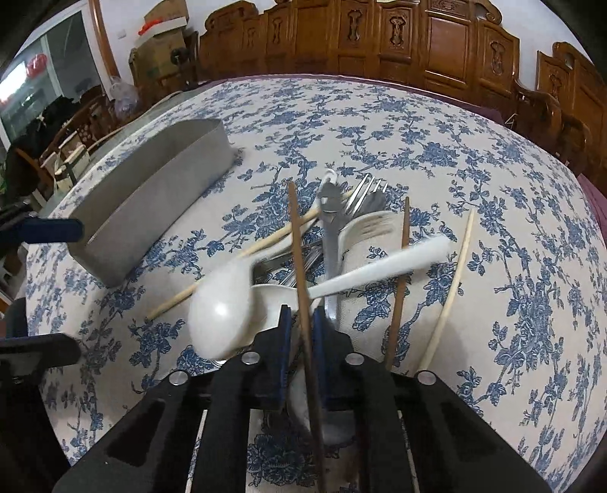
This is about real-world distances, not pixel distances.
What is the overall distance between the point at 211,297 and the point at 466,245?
185 millimetres

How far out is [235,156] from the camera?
0.858 feet

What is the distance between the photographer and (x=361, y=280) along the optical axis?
12.4 cm

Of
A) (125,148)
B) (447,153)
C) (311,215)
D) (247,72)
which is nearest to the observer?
(311,215)

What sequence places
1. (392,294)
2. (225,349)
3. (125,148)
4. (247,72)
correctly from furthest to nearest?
(247,72), (125,148), (392,294), (225,349)

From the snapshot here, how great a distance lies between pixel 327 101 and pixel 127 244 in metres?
0.384

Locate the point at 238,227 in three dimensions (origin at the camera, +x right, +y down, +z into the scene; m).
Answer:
(-0.053, -0.024, 0.189)

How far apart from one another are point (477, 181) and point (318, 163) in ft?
0.595

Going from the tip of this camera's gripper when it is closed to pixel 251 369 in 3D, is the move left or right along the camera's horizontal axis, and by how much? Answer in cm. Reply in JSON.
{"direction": "left", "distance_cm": 1.8}

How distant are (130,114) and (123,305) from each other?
6.315 feet

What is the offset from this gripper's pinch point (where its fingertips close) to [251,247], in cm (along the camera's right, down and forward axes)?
(-3.9, -4.3, 4.3)

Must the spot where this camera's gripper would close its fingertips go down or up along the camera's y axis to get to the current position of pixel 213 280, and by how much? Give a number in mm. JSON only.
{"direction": "up", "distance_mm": 21}

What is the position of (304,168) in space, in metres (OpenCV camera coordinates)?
(0.002, -0.089, 0.227)

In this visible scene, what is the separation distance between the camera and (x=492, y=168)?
0.212m

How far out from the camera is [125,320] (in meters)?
0.147

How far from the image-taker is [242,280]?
0.130 meters

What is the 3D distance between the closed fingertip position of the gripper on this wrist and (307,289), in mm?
18

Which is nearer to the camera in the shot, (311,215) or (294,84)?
(311,215)

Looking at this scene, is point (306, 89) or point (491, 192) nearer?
point (491, 192)

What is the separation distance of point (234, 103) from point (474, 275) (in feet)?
1.724

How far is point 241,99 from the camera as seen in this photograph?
0.433 metres

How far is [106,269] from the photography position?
0.497 ft

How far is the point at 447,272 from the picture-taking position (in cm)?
14.3

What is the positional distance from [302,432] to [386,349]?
0.218 feet

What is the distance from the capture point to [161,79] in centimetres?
112.6

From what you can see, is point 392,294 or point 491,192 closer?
point 392,294

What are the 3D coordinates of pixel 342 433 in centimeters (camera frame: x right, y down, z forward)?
(2.0, 8.9, 9.1)
